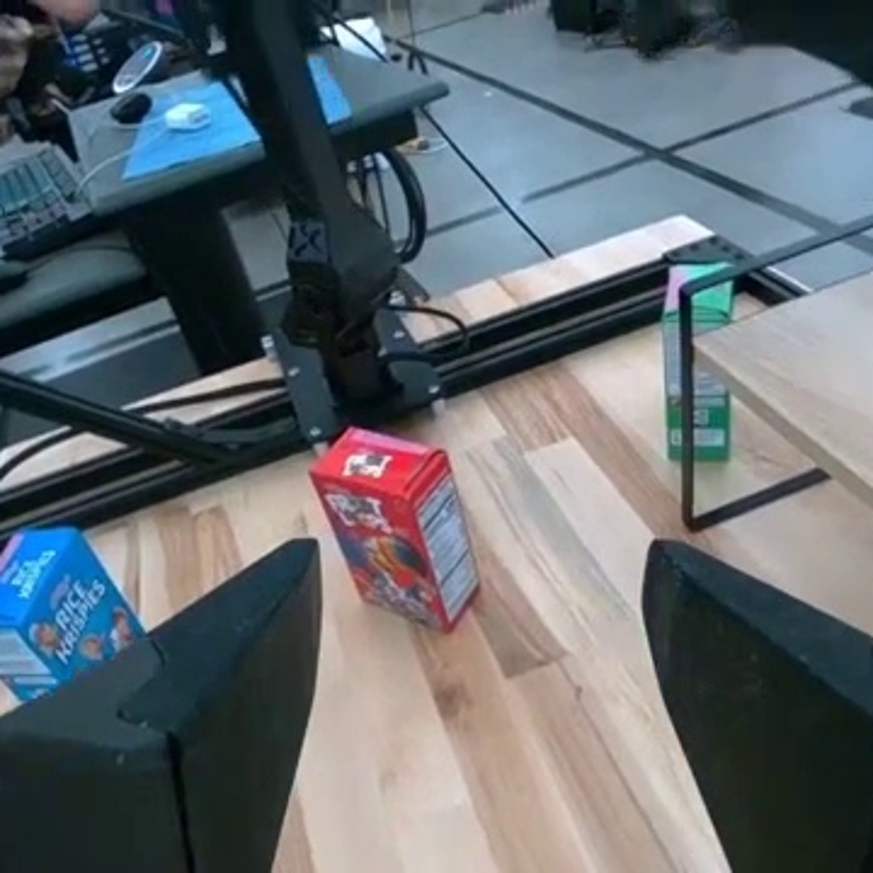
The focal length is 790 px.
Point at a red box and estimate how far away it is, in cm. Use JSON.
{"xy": [381, 474], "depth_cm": 44.6}
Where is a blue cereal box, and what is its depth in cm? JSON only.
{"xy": [47, 622], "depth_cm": 44.1}
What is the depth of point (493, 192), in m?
3.341
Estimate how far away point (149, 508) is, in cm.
67.6
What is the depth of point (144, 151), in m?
1.036
